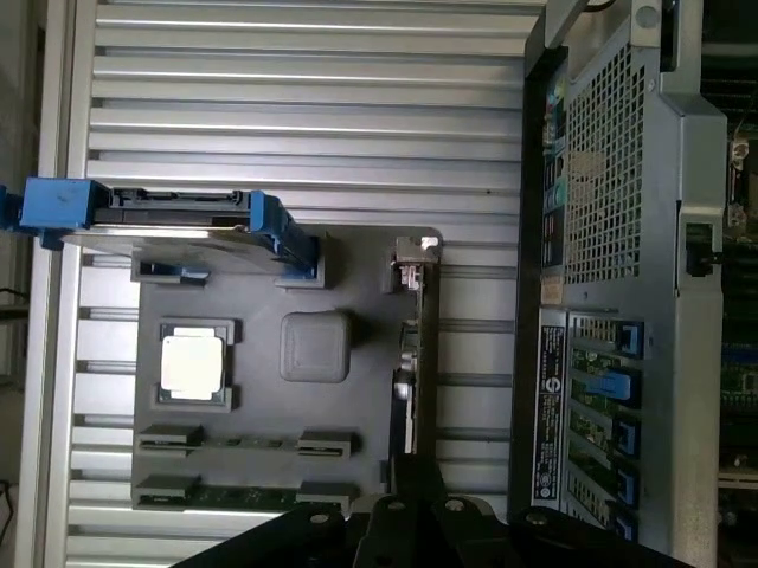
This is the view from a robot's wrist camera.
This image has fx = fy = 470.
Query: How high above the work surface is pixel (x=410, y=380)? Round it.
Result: 8 centimeters
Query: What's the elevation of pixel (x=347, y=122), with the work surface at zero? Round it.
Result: 0 centimeters
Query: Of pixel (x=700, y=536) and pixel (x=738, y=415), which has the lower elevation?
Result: Pixel (x=738, y=415)
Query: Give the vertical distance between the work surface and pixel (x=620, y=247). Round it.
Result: 13 centimeters
